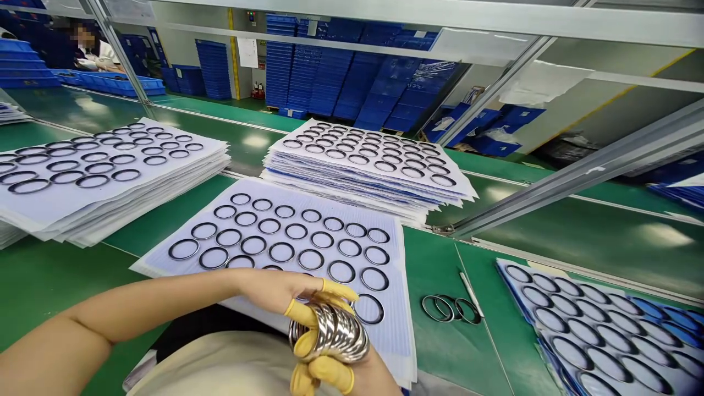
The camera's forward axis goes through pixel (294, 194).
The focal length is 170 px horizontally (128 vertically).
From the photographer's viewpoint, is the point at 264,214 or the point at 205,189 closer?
the point at 264,214

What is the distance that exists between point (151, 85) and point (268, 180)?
1.75 meters

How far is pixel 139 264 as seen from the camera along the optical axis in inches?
13.09

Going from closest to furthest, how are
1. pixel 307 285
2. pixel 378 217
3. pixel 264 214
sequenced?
pixel 307 285 → pixel 264 214 → pixel 378 217

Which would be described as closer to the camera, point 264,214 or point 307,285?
point 307,285

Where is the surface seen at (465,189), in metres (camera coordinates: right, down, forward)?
(0.400, -0.014, 0.406)

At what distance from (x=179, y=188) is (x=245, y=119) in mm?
1081

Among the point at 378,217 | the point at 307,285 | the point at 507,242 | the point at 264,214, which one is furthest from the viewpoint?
the point at 507,242

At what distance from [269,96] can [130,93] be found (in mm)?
2690

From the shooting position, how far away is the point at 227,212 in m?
0.45

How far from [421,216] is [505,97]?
0.74 meters

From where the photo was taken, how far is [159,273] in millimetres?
322

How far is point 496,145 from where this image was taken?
3.19 metres

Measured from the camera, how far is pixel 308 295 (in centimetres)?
22.4

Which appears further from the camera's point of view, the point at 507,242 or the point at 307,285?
the point at 507,242

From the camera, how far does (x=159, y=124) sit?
67.8 centimetres

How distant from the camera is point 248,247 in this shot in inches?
14.75

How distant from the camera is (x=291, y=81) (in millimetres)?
3484

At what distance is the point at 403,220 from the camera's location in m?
0.54

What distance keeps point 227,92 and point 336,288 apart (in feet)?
17.99

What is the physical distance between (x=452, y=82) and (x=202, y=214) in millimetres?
4860

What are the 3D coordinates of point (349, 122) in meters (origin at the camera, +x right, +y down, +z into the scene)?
(1.174, -2.041, 3.702)

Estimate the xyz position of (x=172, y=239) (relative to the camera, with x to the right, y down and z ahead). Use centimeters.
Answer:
(-26.4, 12.9, 37.6)
